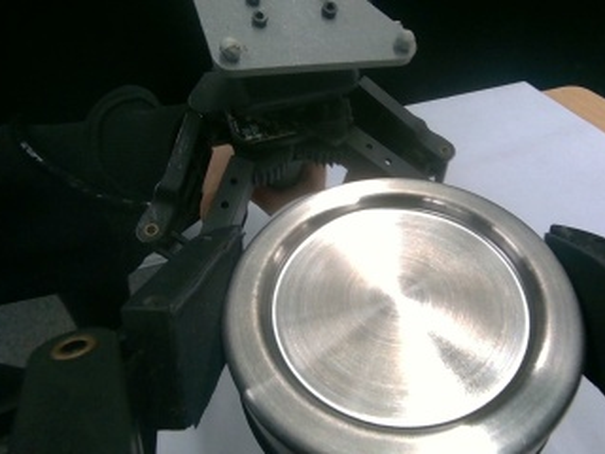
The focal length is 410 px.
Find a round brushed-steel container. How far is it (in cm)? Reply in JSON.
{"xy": [403, 326], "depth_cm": 7.6}
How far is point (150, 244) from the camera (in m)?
0.15
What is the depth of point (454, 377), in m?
0.07
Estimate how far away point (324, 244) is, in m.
0.09
